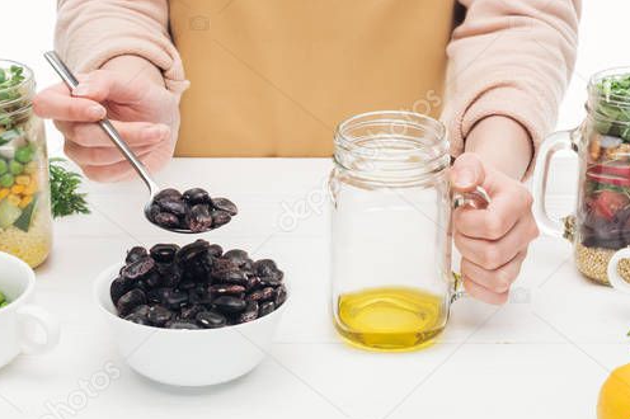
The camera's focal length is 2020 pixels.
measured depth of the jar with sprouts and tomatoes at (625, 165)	128.6 centimeters
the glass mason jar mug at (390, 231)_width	9.8 centimeters
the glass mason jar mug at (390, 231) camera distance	126.8 centimeters
